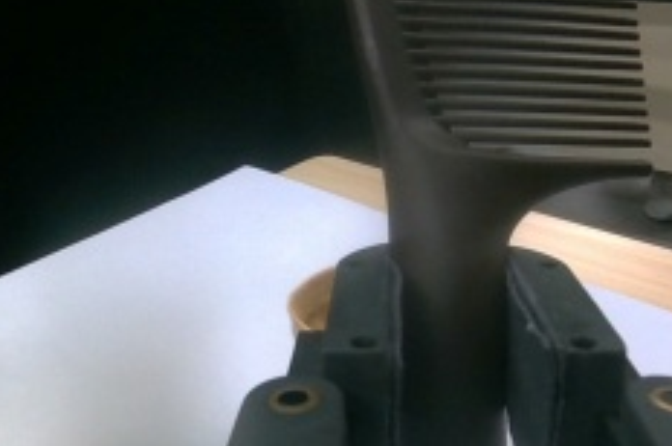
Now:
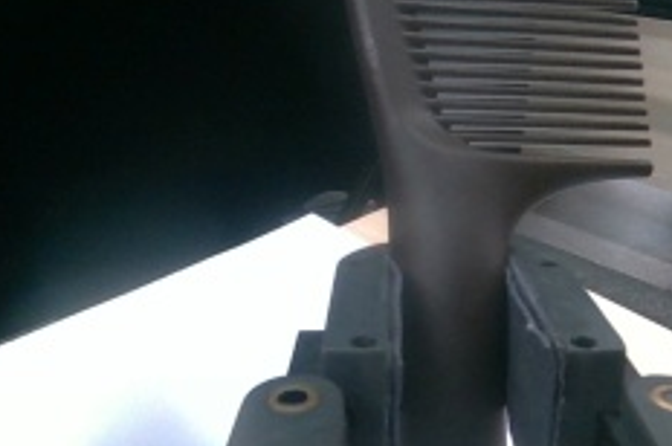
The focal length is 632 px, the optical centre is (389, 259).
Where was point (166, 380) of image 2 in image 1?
[142, 279]
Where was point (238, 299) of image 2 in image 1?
[193, 226]
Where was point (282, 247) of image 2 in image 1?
[225, 191]
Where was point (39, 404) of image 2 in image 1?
[44, 305]
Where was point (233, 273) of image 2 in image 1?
[187, 212]
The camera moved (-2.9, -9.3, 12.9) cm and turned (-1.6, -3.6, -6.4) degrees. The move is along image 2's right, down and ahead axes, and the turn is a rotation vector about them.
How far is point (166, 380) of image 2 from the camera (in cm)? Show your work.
Match in image 1: (142, 279)
Lens distortion: small
With the camera's turn undone = (142, 279) rotated by (1.6, 3.6, 6.4) degrees = (187, 236)
Shift in y = 236 - 380 = -144 px
Pixels from centre = 236 - 259 = -23 px
Depth = (focal length * move down - pixels from centre * move ahead) / shift = (632 * (-9.3) - (-23) * 12.9) / (-144) = (-5877.6 - (-296.7)) / (-144) = -5580.9 / (-144) = 38.8 cm
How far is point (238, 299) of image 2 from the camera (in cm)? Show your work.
Match in image 1: (193, 226)
Lens distortion: small
With the camera's turn undone = (193, 226) rotated by (1.6, 3.6, 6.4) degrees = (241, 190)
Shift in y = 190 - 299 = -109 px
Pixels from centre = 190 - 259 = -69 px
Depth = (focal length * move down - pixels from centre * move ahead) / shift = (632 * (-9.3) - (-69) * 12.9) / (-109) = (-5877.6 - (-890.1)) / (-109) = -4987.5 / (-109) = 45.8 cm
